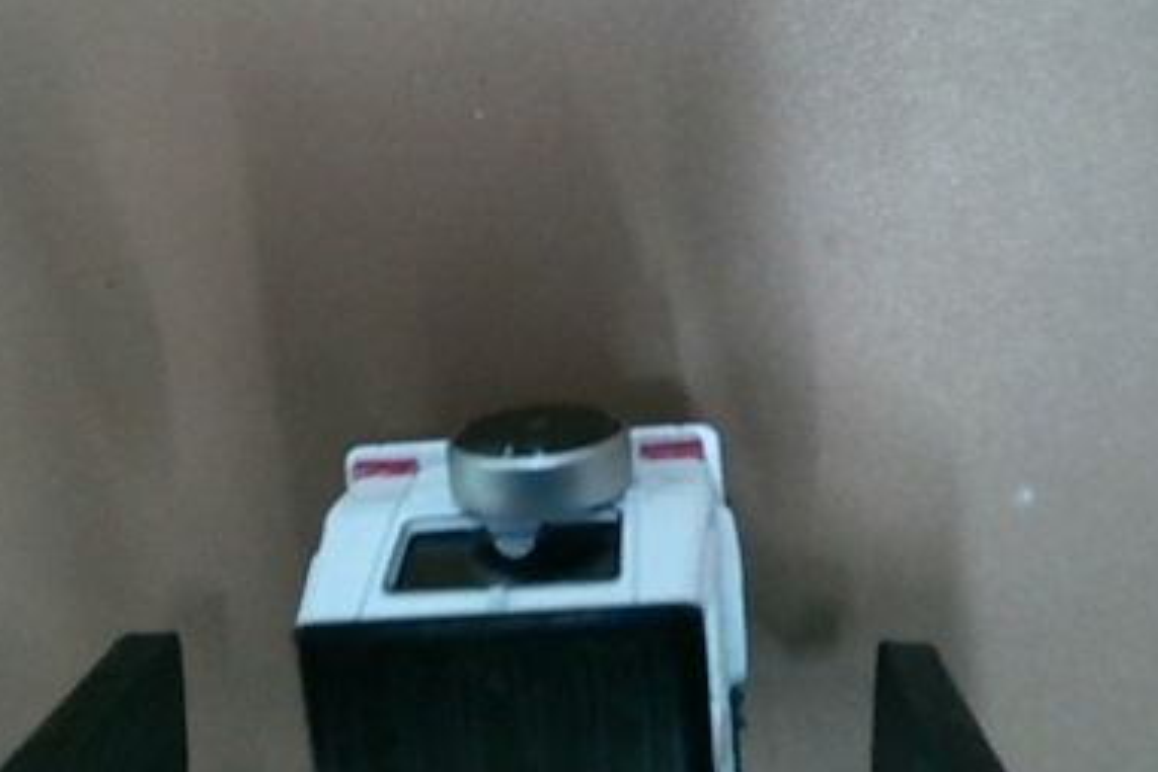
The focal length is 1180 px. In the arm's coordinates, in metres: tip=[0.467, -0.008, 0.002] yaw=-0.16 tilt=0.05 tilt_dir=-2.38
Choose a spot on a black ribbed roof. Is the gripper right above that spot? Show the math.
Black ribbed roof: at (524, 730)
Where the gripper would land: (540, 673)
Error right in the picture ≈ 0.002 m
Error up in the picture ≈ 0.015 m, ignoring height (the point only appears below the landing spot because of the viewpoint)
Picture right, in the arm's axes = (cos(yaw), sin(yaw)) = (cos(-0.16), sin(-0.16)) = (0.987, -0.159)
Picture up, in the arm's axes = (-sin(yaw), cos(yaw)) = (0.159, 0.987)
Move = error right · picture right + error up · picture up = 0.002 · (0.987, -0.159) + 0.015 · (0.159, 0.987) = (0.004, 0.014) m
Target = tip + move = (0.467, -0.008) + (0.004, 0.014) = (0.471, 0.006) m
Length of the move = √(0.004² + 0.014²) = 0.015 m
Lined up (within 0.02 m)? 0.015 < 0.02, so yes
